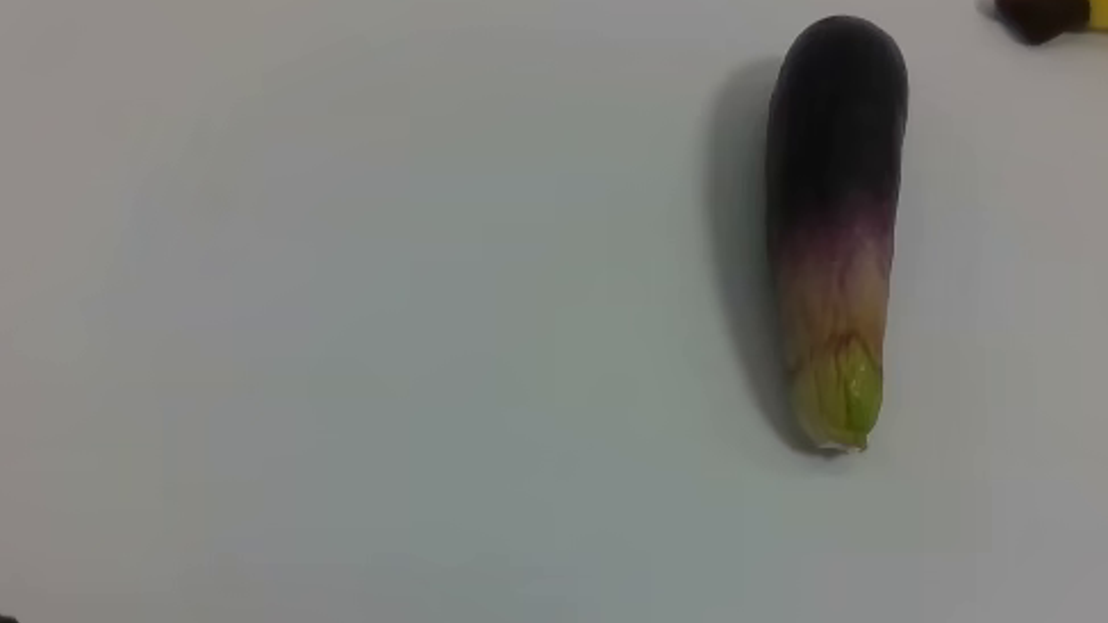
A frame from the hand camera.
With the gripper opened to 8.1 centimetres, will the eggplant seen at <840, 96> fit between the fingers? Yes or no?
Yes
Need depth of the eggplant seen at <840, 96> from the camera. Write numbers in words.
Forty-four centimetres
